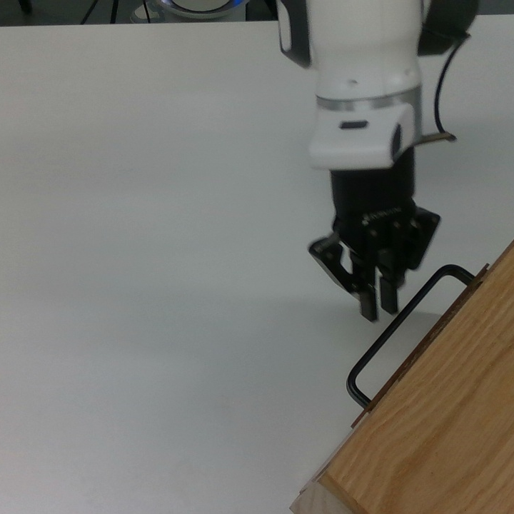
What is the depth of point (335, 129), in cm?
49.5
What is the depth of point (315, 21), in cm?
49.9
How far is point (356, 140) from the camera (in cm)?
47.8
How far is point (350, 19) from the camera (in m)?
0.477
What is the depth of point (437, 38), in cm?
57.9
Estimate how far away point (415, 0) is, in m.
0.484
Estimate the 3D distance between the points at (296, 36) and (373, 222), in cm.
17.7
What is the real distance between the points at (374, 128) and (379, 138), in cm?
1.3
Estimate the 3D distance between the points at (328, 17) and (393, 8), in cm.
4.9
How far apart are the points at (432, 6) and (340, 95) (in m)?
0.132
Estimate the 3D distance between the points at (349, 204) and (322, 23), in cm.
15.3
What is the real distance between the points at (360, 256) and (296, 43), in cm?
20.0
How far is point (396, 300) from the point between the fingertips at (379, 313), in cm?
2.4
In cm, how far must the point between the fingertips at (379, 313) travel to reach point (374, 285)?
4.6
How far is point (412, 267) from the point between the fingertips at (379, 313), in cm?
5.9
